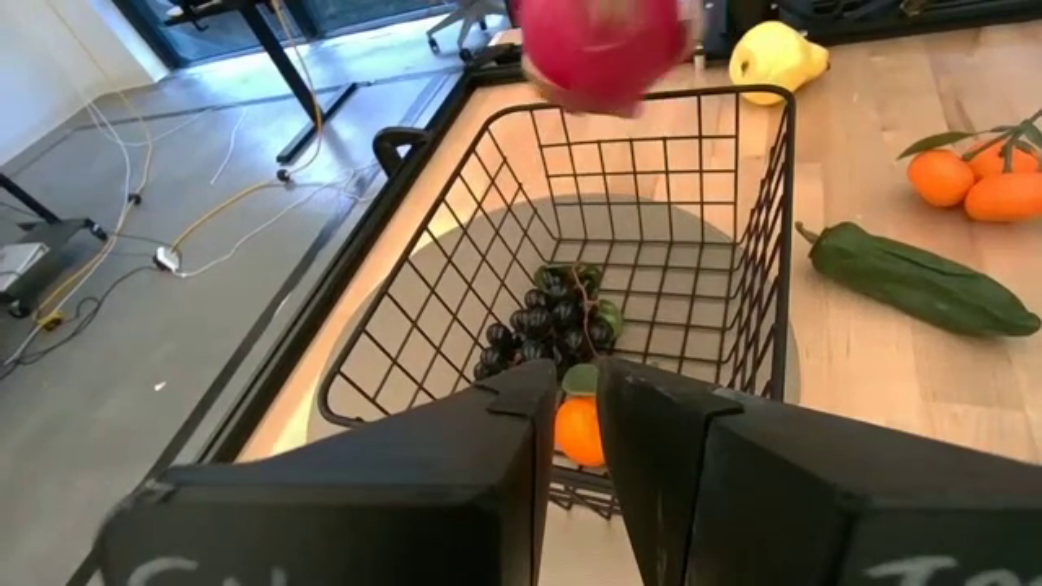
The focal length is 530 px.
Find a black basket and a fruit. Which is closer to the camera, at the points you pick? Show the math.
Black basket: at (573, 189), depth ≈ 58.0 cm
Fruit: at (938, 170), depth ≈ 40.3 cm
Compare the depths: 40.3 < 58.0
Answer: fruit
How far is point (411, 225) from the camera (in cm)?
62.5
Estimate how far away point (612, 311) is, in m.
0.420
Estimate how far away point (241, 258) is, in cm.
215.4
